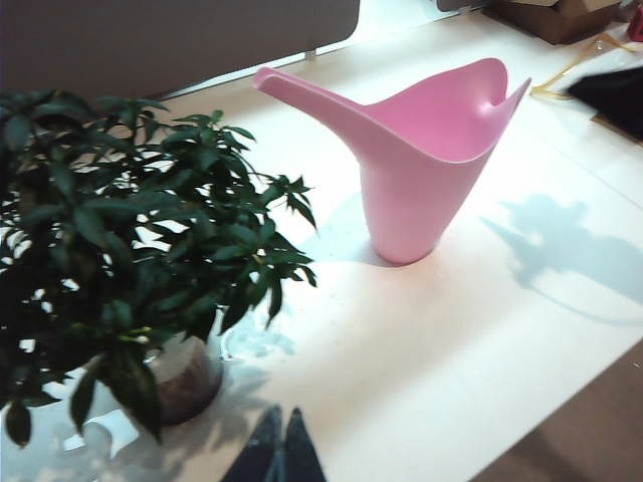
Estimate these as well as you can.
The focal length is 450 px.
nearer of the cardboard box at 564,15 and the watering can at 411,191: watering can
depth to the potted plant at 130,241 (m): 0.216
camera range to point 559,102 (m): 0.830
